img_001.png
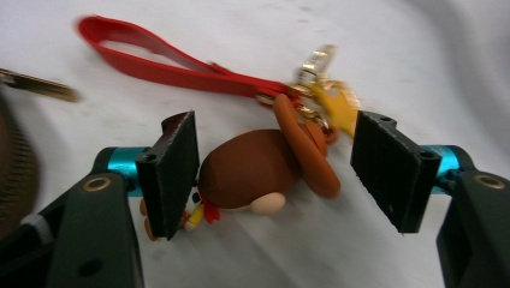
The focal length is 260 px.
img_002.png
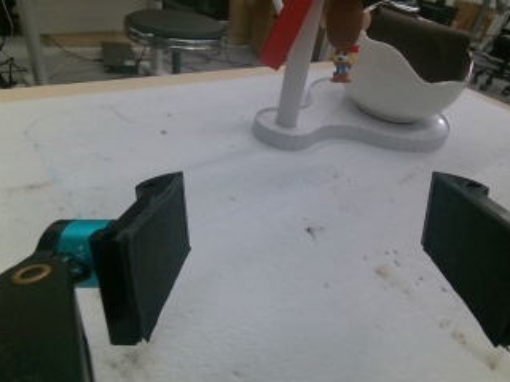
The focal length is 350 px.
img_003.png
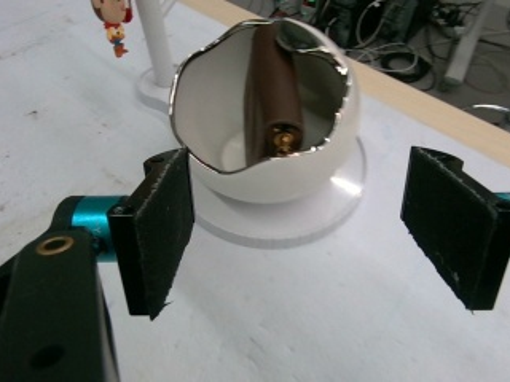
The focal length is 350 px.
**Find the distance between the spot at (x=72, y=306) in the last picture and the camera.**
Somewhere near 5.6cm.

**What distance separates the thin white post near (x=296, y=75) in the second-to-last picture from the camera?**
Roughly 29.0cm.

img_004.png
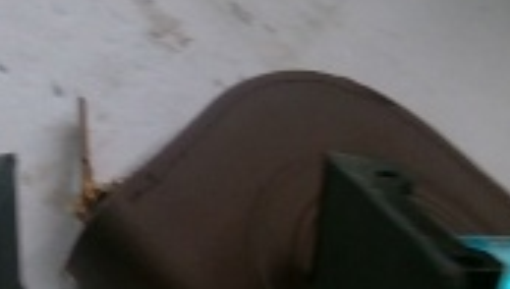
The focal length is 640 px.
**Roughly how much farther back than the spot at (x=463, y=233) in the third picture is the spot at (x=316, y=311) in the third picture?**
Around 15.4cm, I think.

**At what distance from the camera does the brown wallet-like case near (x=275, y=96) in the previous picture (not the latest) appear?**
The depth is 21.7cm.

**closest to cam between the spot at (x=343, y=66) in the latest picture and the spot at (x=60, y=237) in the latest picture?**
The spot at (x=60, y=237) in the latest picture.

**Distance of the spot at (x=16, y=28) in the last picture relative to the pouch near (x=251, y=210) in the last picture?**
I get 8.0cm.

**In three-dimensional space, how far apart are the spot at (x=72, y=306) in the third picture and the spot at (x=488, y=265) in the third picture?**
8.3cm or so.

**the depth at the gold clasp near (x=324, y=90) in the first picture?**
About 11.0cm from the camera.

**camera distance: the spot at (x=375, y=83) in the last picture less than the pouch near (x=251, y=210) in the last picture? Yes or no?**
No

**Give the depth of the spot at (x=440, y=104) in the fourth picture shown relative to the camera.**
About 22.3cm.

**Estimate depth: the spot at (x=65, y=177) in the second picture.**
I'd estimate 23.7cm.

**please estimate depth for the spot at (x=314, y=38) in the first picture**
It's about 14.3cm away.

